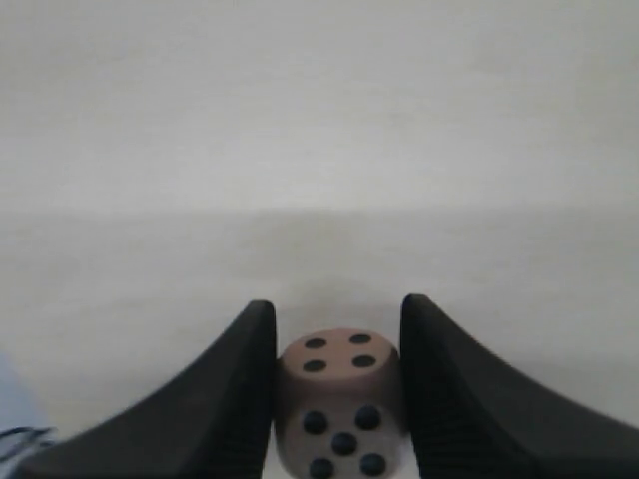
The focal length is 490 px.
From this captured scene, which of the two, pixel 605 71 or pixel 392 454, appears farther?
pixel 605 71

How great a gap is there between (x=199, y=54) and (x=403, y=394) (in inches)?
5.68

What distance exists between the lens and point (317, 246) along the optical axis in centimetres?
18.9

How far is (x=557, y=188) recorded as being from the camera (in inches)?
7.75

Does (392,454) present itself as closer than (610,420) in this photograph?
No

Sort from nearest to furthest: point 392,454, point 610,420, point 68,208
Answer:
1. point 610,420
2. point 392,454
3. point 68,208

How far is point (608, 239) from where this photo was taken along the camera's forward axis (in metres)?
0.197

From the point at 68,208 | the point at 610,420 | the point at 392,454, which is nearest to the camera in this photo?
the point at 610,420

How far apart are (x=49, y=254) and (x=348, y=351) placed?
0.128 m

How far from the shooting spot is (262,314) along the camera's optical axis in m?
0.105

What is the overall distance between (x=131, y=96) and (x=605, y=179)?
7.40 inches

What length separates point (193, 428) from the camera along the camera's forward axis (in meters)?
0.064

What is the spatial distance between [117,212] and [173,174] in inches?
0.99

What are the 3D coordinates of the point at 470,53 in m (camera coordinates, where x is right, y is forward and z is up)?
(0.061, 0.197, 0.066)

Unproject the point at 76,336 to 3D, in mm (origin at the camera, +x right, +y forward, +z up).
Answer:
(-90, 184, -43)

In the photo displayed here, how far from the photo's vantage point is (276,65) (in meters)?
0.191

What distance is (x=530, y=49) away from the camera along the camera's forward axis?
19.9 cm

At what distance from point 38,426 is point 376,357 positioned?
144 millimetres

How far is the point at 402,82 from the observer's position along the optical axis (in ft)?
0.639

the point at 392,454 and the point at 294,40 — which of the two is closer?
the point at 392,454

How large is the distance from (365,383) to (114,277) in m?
0.119

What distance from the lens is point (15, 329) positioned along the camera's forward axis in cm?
18.3

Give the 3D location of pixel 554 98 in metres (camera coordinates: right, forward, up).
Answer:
(0.095, 0.199, 0.049)
